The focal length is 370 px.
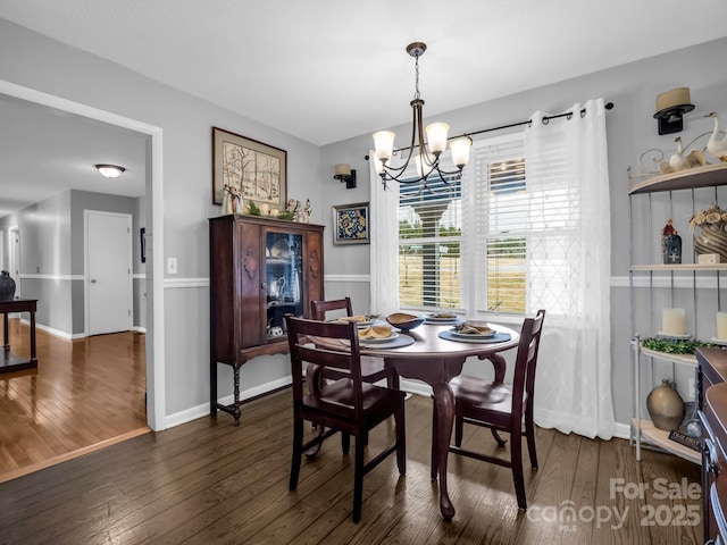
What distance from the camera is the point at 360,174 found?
12.1 feet

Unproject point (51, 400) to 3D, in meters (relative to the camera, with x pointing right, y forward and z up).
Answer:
(-2.65, 3.14, -1.09)

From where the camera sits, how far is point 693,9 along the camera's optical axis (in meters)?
1.92

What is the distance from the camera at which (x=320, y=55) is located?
90.8 inches

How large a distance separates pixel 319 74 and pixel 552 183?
180 cm

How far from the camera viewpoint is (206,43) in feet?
7.14

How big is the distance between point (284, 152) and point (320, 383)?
7.53 ft

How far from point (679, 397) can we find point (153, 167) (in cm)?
363

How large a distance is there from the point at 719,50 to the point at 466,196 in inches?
66.0

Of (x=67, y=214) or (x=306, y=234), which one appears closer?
(x=306, y=234)

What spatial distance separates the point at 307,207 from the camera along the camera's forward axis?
3.46 m

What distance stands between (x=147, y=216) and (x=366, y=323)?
5.86 ft

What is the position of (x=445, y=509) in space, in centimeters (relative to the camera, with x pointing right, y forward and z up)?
(37, 164, -105)

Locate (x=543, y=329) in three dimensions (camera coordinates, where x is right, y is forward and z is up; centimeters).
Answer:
(129, 264, -41)

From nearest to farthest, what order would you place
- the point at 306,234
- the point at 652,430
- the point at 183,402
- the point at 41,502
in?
1. the point at 41,502
2. the point at 652,430
3. the point at 183,402
4. the point at 306,234

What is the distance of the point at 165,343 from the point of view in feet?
8.63

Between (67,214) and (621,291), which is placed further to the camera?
(67,214)

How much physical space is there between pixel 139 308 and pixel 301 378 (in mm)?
5982

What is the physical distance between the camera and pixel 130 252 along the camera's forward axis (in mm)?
6566

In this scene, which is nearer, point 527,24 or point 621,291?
point 527,24

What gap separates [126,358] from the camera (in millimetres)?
4652

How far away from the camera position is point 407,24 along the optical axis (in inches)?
79.4

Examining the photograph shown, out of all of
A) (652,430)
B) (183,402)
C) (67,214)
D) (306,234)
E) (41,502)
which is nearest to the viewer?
(41,502)
